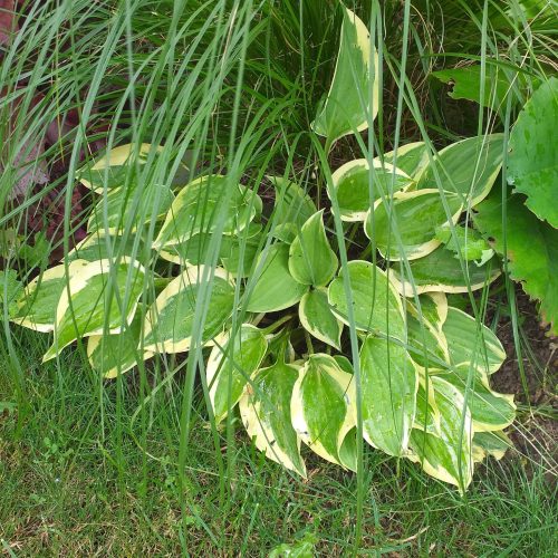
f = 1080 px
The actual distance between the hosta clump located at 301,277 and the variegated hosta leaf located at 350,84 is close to 0.23 m.
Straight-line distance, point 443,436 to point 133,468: 0.37 m.
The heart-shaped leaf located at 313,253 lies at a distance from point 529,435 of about 0.34 m.
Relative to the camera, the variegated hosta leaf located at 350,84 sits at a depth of 1.25 m.
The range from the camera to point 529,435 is 1.29 m.
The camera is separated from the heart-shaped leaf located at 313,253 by 1.26 m.
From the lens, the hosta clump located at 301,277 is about 1.27 m away.
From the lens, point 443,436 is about 1.23 m away.
